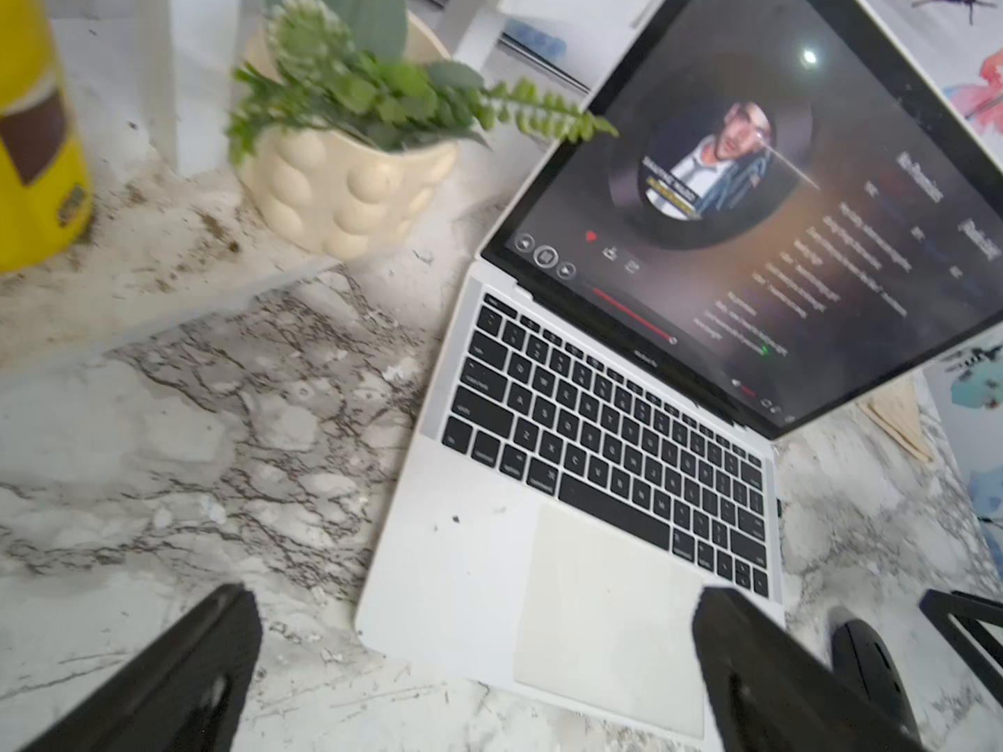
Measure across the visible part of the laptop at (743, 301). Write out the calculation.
Real size ≈ 34.0 cm
Edges: (454, 675), (920, 73)
Size in pixels = √((920 - 454)² + (675 - 73)²) = 761 px
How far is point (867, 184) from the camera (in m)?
0.247
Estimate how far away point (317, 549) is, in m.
0.213
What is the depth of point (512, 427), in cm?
28.2
